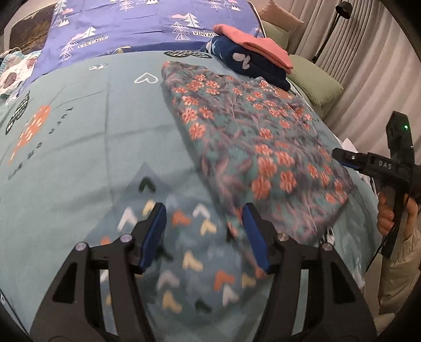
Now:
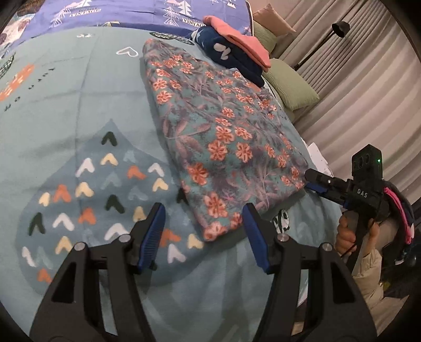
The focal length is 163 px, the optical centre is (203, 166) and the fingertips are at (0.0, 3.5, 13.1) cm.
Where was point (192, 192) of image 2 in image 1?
[240, 234]
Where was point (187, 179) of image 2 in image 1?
[234, 222]
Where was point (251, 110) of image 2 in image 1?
[287, 124]
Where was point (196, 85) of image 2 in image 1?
[227, 107]
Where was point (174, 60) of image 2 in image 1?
[197, 81]
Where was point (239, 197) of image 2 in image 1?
[288, 229]
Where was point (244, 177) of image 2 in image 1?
[289, 206]
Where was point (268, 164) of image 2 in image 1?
[312, 187]
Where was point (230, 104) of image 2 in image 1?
[265, 122]
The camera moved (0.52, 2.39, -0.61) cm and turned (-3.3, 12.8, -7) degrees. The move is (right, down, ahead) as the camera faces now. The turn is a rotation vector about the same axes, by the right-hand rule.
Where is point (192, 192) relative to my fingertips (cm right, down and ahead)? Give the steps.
Match in image 1: (240, 234)
Lens distortion: too large to triangulate
Depth by eye ≈ 12.3 cm
Right of the camera = (x - centre x) · depth / focal length = (192 - 203) · 12.3 / 163 = -0.8 cm
Down from the camera = (y - centre y) · depth / focal length = (192 - 166) · 12.3 / 163 = 2.0 cm
From the fingertips = (right, down, depth) - fingertips = (-0.8, 2.0, 12.3) - (0.0, 3.5, 13.1) = (-0.8, -1.5, -0.8) cm
Between the fingers? maybe
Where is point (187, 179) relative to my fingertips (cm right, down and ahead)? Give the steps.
Match in image 1: (234, 222)
Lens distortion: too large to triangulate
Depth by eye ≈ 12.7 cm
Right of the camera = (x - centre x) · depth / focal length = (187 - 203) · 12.7 / 163 = -1.2 cm
Down from the camera = (y - centre y) · depth / focal length = (179 - 166) · 12.7 / 163 = 1.0 cm
From the fingertips = (right, down, depth) - fingertips = (-1.2, 1.0, 12.7) - (0.0, 3.5, 13.1) = (-1.2, -2.5, -0.4) cm
Between the fingers? no
